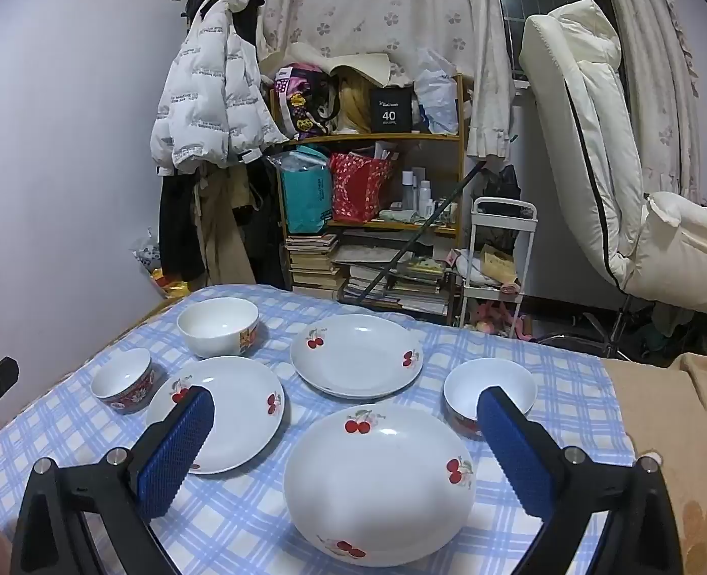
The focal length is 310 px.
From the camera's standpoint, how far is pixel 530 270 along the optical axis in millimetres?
1235

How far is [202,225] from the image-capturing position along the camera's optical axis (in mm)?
1115

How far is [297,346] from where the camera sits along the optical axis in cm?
44.1

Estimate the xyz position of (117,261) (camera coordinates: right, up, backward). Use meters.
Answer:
(-0.993, 0.121, -1.039)

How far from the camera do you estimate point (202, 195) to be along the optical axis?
1058 millimetres

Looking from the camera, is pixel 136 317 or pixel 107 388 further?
pixel 136 317

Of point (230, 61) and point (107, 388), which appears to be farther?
point (230, 61)

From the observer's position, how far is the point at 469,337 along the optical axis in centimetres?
48.6

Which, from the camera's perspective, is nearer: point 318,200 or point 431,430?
point 431,430

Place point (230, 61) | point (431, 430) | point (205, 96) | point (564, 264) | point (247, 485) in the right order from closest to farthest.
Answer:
point (247, 485)
point (431, 430)
point (205, 96)
point (230, 61)
point (564, 264)

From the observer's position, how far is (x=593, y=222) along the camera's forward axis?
1.863ft

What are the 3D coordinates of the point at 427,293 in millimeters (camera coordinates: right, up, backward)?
(282, -20, -1173)

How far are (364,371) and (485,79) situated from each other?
909 mm

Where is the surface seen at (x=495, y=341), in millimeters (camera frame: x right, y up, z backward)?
(236, -87, -477)

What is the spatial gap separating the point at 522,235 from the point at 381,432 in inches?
39.03

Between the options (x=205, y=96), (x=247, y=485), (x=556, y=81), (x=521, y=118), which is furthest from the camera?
(x=521, y=118)

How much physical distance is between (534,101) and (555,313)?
0.921 meters

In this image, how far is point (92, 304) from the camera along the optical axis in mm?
950

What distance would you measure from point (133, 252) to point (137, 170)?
0.358 meters

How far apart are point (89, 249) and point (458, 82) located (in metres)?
1.476

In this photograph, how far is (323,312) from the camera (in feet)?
1.857

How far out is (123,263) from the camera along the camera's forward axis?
106.6 centimetres

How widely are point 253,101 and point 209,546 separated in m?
1.179
